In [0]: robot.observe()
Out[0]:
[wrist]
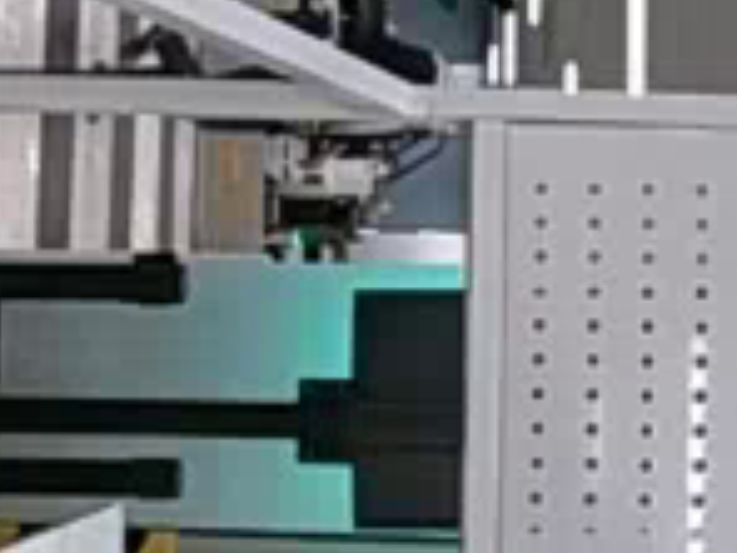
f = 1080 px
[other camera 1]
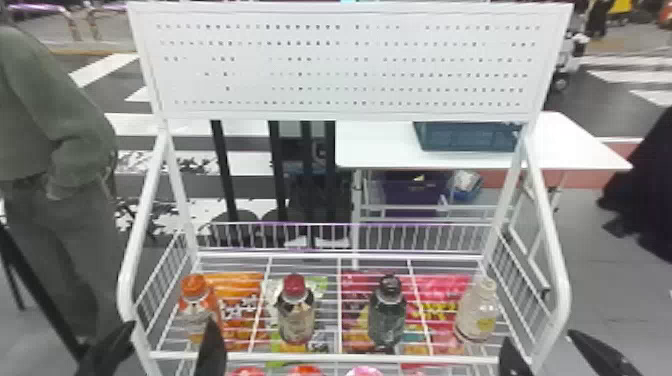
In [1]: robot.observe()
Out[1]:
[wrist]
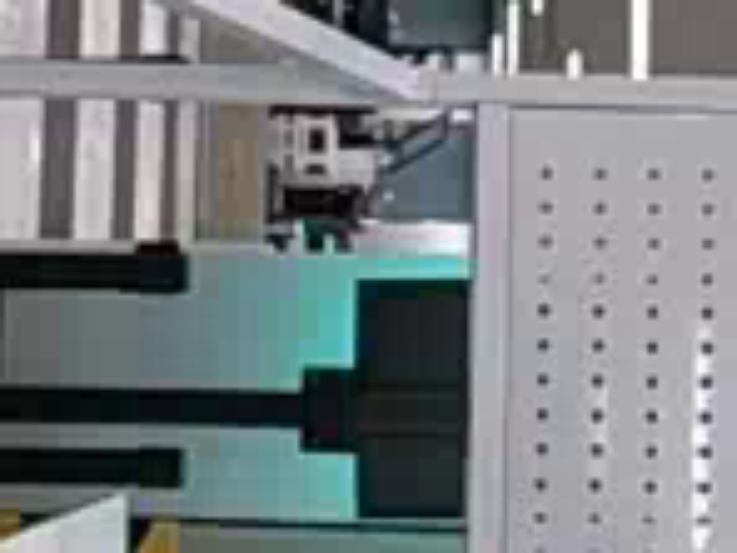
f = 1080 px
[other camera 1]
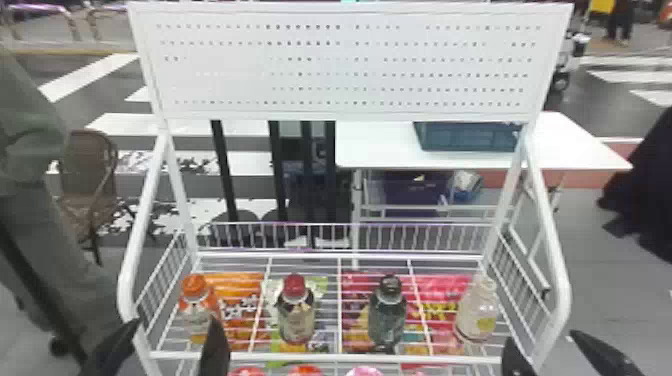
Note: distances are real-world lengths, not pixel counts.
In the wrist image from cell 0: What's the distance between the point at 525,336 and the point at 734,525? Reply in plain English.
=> Straight line: 0.129 metres.
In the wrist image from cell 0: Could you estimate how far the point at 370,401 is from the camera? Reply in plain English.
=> The depth is 1.391 metres.
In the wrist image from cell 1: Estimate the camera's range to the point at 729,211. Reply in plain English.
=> Somewhere near 0.508 metres.
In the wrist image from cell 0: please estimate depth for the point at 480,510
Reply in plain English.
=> I'd estimate 0.496 metres.
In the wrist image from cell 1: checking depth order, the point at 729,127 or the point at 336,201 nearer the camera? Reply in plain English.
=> The point at 729,127 is closer.
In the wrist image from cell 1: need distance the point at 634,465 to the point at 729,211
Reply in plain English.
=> Just about 0.125 metres.
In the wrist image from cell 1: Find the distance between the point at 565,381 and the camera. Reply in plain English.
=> Looks like 0.500 metres.
